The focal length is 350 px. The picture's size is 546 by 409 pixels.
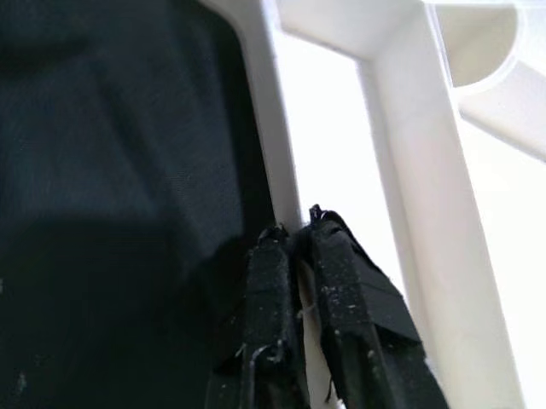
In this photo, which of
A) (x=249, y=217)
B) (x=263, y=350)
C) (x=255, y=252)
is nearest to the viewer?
(x=263, y=350)

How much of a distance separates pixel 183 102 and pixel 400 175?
100 millimetres

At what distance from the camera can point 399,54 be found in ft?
0.505

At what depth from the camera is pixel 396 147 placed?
0.158 metres

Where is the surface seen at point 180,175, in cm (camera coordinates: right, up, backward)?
(-2.9, 0.8, -10.8)

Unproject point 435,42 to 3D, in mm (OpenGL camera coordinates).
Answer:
(67, 66, -143)

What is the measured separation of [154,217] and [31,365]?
4.6 cm

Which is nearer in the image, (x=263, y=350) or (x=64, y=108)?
(x=263, y=350)

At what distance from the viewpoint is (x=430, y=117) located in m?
0.146

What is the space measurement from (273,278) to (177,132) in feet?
0.206

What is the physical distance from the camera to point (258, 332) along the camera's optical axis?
0.199 feet

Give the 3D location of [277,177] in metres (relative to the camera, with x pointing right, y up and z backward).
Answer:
(0.001, 0.007, -0.100)

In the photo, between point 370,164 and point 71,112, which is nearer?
point 71,112

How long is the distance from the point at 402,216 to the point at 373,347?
0.108 meters

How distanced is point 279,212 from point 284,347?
0.047m

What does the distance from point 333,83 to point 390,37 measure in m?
0.033

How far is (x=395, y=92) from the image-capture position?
0.513ft

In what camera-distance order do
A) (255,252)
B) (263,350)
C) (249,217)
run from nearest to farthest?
(263,350) < (255,252) < (249,217)

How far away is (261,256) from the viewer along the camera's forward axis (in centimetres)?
8.0

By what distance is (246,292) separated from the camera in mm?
69

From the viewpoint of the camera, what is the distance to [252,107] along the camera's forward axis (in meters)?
0.124

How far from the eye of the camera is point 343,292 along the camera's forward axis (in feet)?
0.215
